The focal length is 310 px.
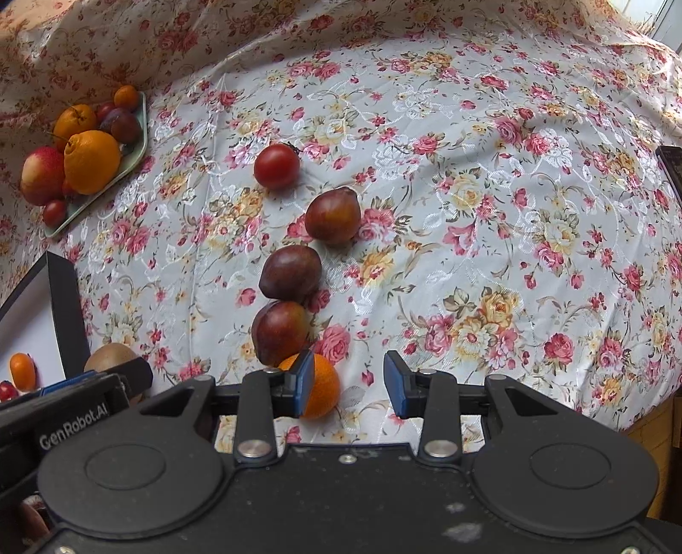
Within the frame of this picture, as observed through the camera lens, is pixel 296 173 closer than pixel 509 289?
No

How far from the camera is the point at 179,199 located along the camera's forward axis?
23.9cm

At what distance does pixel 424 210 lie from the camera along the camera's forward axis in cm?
21.7

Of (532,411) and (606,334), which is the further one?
(606,334)

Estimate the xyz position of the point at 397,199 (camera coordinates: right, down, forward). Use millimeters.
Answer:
(34, -56, 219)

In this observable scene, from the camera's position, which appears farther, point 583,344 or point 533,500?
point 583,344

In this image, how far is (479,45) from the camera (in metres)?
0.267

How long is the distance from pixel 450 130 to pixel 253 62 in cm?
21.9

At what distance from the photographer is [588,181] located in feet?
0.692

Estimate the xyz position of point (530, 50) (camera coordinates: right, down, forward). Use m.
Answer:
(0.219, -0.276, 0.263)

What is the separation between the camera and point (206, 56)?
0.881ft

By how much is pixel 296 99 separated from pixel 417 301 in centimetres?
20.8

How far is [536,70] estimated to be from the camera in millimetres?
251

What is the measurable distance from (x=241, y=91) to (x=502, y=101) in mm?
255

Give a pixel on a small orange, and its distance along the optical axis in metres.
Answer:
(324, 390), 0.166 metres

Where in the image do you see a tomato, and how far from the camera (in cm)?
(276, 166), 21.1 cm

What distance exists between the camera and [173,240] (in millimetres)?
229

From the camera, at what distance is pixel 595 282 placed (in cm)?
19.2

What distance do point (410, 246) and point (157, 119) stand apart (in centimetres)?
30.5
